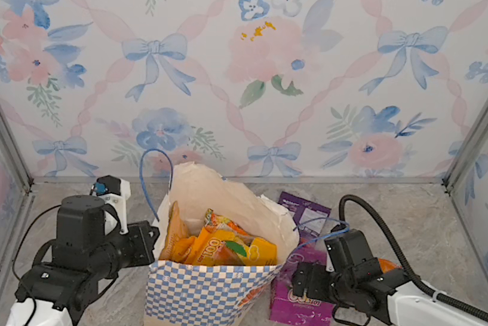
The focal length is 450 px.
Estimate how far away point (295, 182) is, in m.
1.235
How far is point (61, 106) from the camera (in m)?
1.095
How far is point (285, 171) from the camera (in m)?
1.254
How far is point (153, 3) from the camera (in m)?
0.910
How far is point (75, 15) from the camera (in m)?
0.921
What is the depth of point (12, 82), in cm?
103.4
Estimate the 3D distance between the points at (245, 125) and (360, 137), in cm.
30.5
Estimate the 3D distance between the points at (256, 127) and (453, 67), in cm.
46.5
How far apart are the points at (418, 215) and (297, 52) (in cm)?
52.6
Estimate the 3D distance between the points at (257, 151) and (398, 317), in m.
0.674
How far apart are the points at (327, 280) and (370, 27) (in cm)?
54.8
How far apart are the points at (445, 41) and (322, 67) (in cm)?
26.0
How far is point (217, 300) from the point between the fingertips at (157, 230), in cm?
16.3
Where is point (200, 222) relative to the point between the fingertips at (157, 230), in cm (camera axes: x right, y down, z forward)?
7.0, -1.7, 23.1
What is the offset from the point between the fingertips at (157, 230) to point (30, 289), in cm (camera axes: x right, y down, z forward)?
-12.1, 6.9, -25.3
